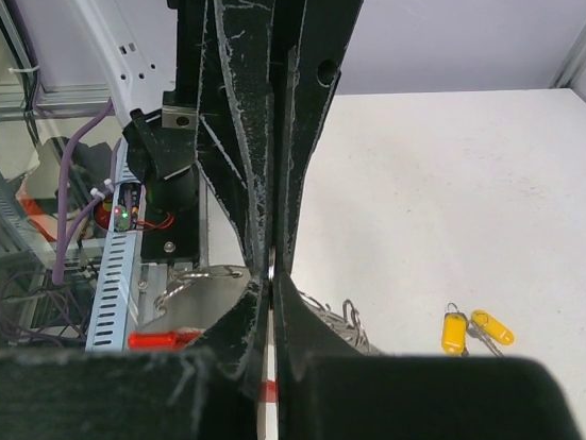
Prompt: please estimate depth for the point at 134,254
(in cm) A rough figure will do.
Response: I'd estimate 49 centimeters.

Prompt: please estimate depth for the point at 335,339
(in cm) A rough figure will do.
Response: I'd estimate 9 centimeters.

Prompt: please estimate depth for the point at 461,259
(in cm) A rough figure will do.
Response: I'd estimate 52 centimeters.

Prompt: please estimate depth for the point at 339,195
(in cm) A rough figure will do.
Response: I'd estimate 58 centimeters.

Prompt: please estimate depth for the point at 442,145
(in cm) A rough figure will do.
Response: I'd estimate 68 centimeters.

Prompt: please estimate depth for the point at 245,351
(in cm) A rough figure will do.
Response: I'd estimate 8 centimeters.

